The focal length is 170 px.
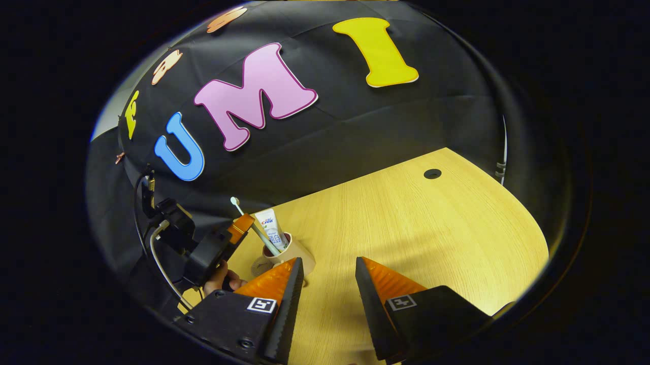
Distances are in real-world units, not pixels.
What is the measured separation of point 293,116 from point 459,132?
58.8cm

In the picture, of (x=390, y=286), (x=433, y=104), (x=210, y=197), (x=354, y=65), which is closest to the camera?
(x=390, y=286)

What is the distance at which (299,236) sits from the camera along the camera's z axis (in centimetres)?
45.4

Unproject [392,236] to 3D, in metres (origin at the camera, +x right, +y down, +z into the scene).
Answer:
(0.136, 0.117, 0.300)

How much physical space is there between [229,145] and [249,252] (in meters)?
0.439

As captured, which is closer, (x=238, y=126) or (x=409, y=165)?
(x=238, y=126)

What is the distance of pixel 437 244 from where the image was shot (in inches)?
8.86

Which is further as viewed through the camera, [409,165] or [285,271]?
[409,165]

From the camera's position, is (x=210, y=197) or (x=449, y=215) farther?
(x=210, y=197)

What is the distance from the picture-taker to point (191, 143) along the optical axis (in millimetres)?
460

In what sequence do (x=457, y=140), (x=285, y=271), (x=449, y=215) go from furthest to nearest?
(x=457, y=140)
(x=449, y=215)
(x=285, y=271)

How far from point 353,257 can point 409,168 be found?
0.364m

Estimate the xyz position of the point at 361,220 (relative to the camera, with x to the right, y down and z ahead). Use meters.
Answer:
(0.089, 0.095, 0.393)

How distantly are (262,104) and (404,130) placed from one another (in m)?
0.452

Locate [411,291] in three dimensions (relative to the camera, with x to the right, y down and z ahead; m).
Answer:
(0.056, 0.078, 0.075)

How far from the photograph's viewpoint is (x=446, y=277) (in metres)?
0.161

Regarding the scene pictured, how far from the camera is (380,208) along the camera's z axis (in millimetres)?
399

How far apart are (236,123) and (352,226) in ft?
1.640

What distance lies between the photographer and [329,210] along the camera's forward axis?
50.7 centimetres

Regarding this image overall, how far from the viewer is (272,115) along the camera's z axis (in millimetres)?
431

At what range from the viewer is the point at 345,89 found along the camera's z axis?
38.1 cm

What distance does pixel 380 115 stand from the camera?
427 mm

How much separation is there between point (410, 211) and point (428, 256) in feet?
0.458
